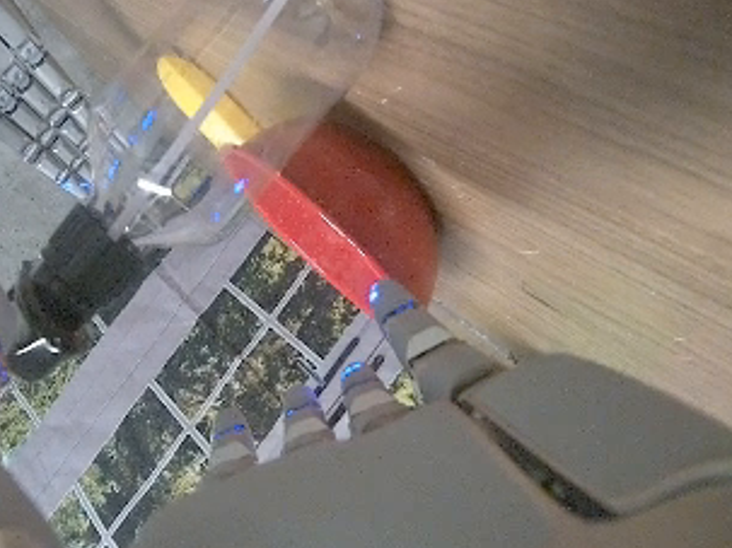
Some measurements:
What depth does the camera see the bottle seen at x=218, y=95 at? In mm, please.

174 millimetres

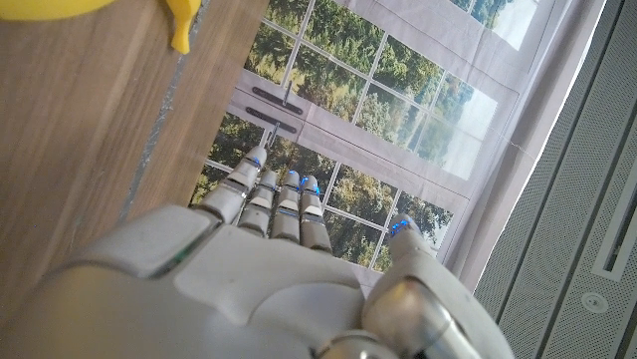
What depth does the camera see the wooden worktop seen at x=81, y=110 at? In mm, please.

157 millimetres

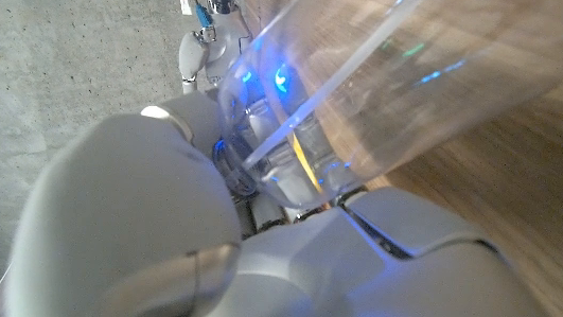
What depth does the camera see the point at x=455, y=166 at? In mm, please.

141 millimetres

